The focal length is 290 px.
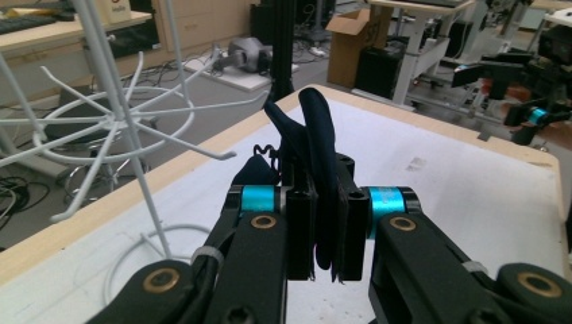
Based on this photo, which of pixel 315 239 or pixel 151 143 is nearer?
pixel 315 239

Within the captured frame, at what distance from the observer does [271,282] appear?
0.052 metres

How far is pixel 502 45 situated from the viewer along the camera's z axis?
5.938ft

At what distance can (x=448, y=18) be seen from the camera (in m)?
2.357

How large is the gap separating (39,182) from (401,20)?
4232 mm

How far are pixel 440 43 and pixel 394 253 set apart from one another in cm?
263.1

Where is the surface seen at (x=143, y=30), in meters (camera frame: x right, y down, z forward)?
(-1.197, -1.103, 2.441)

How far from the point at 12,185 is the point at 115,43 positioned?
143.2cm

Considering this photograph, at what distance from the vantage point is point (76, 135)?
19.7cm

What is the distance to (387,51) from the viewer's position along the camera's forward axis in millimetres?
2126

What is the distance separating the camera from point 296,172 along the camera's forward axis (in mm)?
97

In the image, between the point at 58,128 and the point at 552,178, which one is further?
the point at 58,128

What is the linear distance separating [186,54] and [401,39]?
2.372m

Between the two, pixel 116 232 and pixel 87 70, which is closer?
pixel 116 232

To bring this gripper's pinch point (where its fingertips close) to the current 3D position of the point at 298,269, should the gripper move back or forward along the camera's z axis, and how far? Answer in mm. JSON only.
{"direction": "back", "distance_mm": 28}

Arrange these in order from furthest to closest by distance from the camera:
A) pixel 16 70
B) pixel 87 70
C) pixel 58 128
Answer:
1. pixel 87 70
2. pixel 16 70
3. pixel 58 128

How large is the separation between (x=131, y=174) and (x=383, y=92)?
175.7cm

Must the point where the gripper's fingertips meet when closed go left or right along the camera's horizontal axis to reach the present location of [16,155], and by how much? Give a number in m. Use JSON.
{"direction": "left", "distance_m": 0.180}

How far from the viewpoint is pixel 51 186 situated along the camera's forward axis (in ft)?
4.482

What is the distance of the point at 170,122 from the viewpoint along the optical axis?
1.891 meters

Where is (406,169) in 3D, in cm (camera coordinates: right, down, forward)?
(21.0, 1.3, 51.0)

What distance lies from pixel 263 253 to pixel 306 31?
12.317 ft

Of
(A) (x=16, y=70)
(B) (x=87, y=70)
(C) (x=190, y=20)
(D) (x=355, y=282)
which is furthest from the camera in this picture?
(C) (x=190, y=20)

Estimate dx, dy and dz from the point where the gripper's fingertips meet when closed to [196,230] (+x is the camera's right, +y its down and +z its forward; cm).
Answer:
(-12.8, 8.3, 27.2)

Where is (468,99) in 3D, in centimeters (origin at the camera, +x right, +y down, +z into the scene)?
(130.2, -44.6, 207.5)

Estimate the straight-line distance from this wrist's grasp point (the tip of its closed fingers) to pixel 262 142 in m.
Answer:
0.449

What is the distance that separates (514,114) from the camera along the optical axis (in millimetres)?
303
